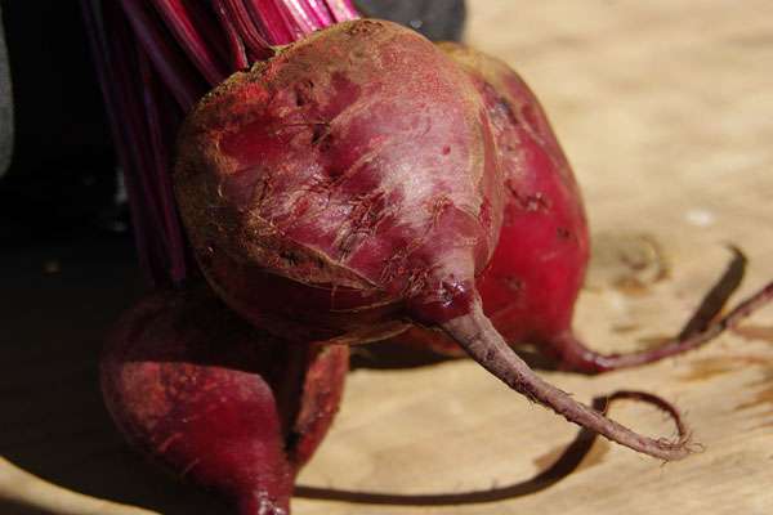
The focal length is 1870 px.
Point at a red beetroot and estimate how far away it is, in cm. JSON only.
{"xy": [357, 198], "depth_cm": 42.2}
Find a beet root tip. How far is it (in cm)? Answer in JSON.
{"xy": [550, 394], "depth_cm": 41.6}
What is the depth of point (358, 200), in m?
0.42
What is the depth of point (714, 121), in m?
0.63
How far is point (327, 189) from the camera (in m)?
0.42
